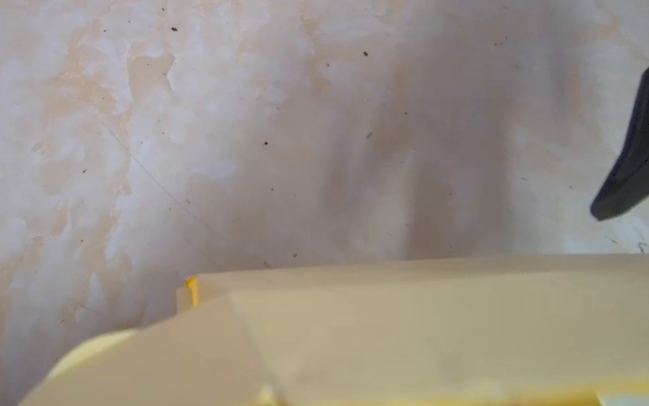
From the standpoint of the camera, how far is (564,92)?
1.198 feet

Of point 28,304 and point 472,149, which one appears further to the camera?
point 472,149

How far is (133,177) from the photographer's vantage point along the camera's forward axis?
22.9 centimetres

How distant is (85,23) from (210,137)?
11.8 centimetres

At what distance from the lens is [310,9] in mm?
336

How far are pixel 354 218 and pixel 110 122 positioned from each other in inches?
5.71

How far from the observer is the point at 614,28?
430mm

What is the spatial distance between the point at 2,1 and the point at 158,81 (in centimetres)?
12.2

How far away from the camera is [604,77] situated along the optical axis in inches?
15.25

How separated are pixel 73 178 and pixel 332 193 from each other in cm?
13.9

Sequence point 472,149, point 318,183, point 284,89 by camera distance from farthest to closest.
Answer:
point 472,149, point 284,89, point 318,183

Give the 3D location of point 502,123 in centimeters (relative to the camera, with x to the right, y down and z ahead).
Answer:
(11.3, -5.1, 33.0)

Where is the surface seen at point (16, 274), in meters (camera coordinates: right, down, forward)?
(-0.139, 0.031, 0.189)

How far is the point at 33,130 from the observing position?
0.223 m

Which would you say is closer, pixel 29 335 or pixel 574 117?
pixel 29 335

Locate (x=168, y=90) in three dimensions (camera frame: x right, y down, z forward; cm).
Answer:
(-9.5, -6.4, 26.3)

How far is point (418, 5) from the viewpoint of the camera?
37.3 centimetres

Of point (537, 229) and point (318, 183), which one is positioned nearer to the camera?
point (318, 183)

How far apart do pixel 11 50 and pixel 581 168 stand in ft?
1.192

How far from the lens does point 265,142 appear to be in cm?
26.5

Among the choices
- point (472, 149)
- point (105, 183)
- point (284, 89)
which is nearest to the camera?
point (105, 183)

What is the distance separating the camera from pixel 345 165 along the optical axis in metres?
0.274

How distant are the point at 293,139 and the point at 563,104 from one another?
20.3cm
